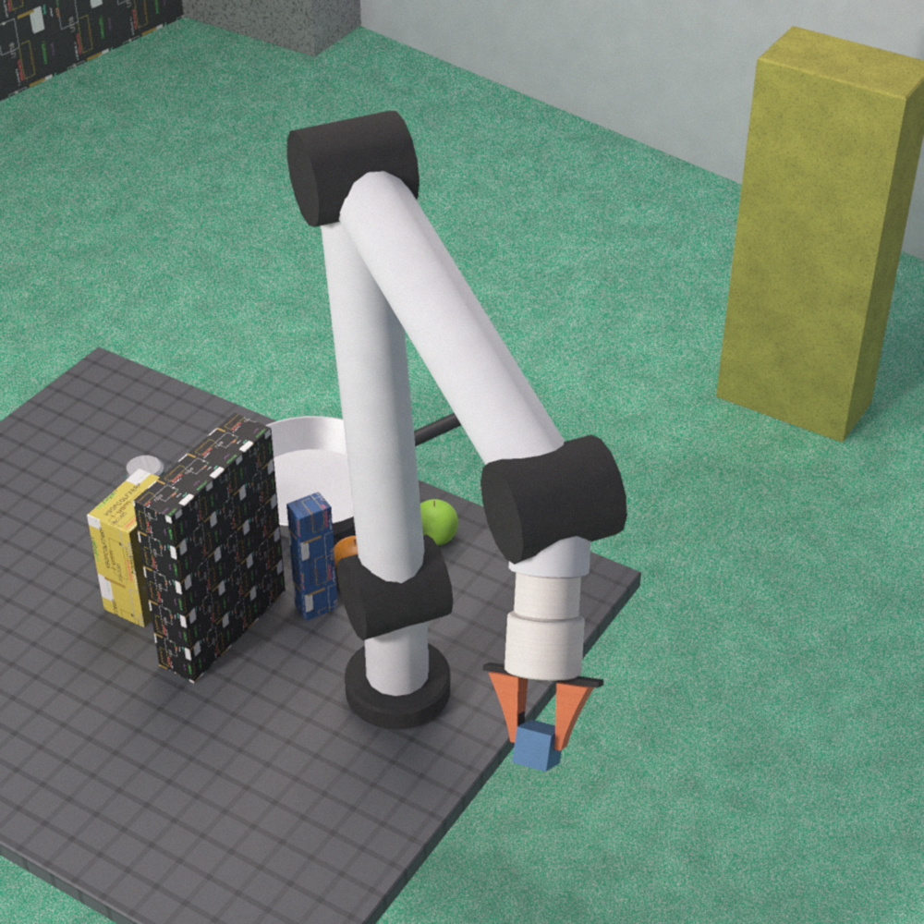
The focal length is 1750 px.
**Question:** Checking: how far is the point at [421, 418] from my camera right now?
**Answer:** Approximately 3.78m

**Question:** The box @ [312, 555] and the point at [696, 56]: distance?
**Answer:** Approximately 2.56m

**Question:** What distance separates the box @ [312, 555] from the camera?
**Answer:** Approximately 2.24m

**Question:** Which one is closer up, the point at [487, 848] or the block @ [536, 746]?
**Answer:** The block @ [536, 746]

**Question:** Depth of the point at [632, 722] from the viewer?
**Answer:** Approximately 3.12m

